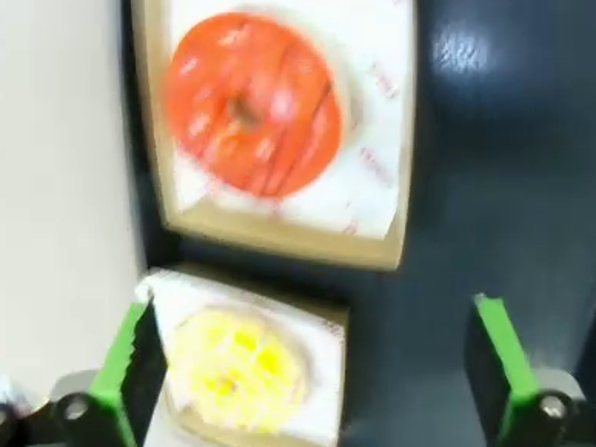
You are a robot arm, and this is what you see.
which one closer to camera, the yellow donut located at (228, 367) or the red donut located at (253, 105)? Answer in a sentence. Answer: Out of the yellow donut located at (228, 367) and the red donut located at (253, 105), closest to the camera is the red donut.
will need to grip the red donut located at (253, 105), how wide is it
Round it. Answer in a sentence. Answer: The width of the red donut located at (253, 105) is 9 centimetres.
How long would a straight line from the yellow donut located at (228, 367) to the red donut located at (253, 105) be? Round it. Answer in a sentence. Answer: The real-world distance between the yellow donut located at (228, 367) and the red donut located at (253, 105) is approximately 17 centimetres.
